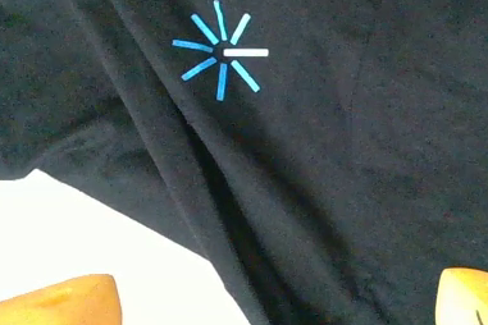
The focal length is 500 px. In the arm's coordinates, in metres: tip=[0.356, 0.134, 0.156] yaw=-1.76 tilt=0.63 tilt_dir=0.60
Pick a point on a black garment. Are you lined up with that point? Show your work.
Black garment: at (436, 118)
Going straight down, the gripper lands at: (424, 180)
Offset right in the image: about 0.006 m
Offset up in the image: about 0.028 m
Image right, in the arm's axes = (cos(yaw), sin(yaw)) = (cos(-1.76), sin(-1.76)) = (-0.188, -0.982)
Image up, in the arm's axes = (-sin(yaw), cos(yaw)) = (0.982, -0.188)
Move = offset right * image right + offset up * image up = 0.006 * (-0.188, -0.982) + 0.028 * (0.982, -0.188) = (0.026, -0.011) m
New position = tip + move = (0.356, 0.134) + (0.026, -0.011) = (0.382, 0.123) m
Length of the move = sqrt(0.026^2 + (-0.011)^2) = 0.028 m
Lined up (within 0.02 m)? 0.028 >= 0.02, so no
